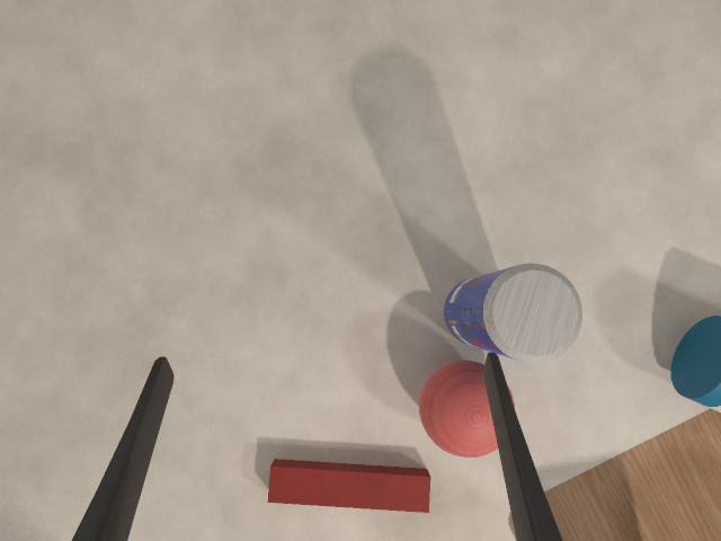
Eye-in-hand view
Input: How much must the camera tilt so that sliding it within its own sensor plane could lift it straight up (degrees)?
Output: 86 degrees
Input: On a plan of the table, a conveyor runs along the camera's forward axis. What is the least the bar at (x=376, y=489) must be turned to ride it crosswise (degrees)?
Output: 4 degrees
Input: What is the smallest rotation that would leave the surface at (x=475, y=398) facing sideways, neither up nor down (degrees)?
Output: 68 degrees
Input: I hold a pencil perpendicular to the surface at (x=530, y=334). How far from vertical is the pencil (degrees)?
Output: 0 degrees
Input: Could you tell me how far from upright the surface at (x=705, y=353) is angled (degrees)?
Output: 0 degrees
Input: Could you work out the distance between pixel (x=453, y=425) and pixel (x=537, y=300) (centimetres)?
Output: 11.2 cm
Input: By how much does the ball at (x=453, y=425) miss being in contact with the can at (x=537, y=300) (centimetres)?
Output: 1.0 cm
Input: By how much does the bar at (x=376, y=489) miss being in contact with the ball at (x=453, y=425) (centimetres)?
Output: 2.6 cm
